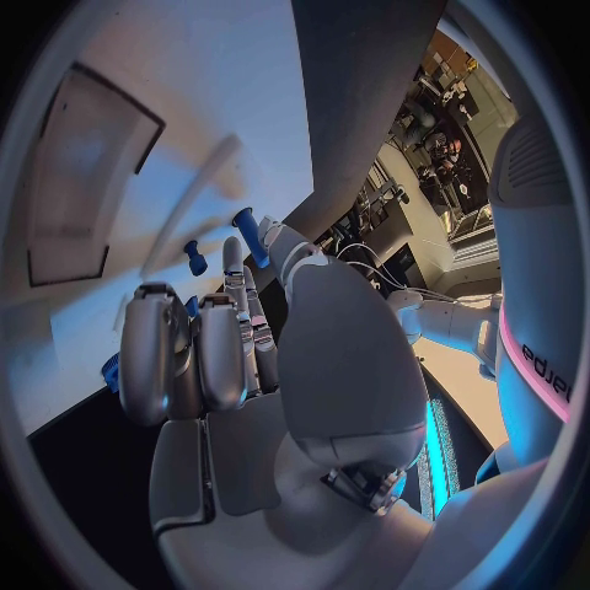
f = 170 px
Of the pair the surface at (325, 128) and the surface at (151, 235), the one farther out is the surface at (325, 128).
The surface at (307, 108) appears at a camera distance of eight centimetres.
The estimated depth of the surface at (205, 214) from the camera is ten centimetres.
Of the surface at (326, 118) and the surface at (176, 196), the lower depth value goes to the surface at (176, 196).
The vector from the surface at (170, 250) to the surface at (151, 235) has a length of two centimetres.
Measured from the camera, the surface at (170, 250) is nine centimetres away.
